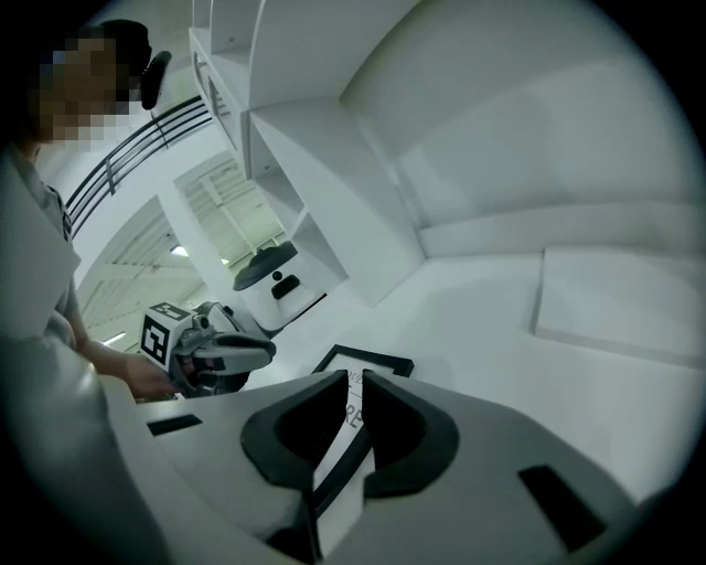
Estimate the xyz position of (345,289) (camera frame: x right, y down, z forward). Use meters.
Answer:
(-0.027, 0.014, 0.545)

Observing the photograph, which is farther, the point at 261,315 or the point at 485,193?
the point at 261,315

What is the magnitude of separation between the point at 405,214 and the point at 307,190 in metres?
0.249

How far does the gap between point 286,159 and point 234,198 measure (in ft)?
9.696

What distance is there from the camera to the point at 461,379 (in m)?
0.149

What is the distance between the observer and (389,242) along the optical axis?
1.261ft

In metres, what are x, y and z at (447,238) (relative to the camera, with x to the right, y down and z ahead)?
(0.222, -0.111, 0.360)

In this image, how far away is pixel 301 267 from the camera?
0.911 meters

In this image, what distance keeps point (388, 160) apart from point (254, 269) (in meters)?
0.775

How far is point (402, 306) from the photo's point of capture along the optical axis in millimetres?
323

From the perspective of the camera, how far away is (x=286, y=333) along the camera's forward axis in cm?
50.8

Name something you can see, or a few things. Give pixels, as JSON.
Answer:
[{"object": "flat white panel", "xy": [623, 292]}]

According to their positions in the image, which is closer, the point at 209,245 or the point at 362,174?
the point at 362,174

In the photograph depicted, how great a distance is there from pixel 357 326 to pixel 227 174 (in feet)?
8.583

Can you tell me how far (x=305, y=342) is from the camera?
40.3 cm

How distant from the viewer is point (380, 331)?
0.971ft

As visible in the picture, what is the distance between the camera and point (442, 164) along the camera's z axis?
285 millimetres

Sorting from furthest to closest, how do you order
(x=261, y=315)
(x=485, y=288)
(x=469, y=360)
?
1. (x=261, y=315)
2. (x=485, y=288)
3. (x=469, y=360)
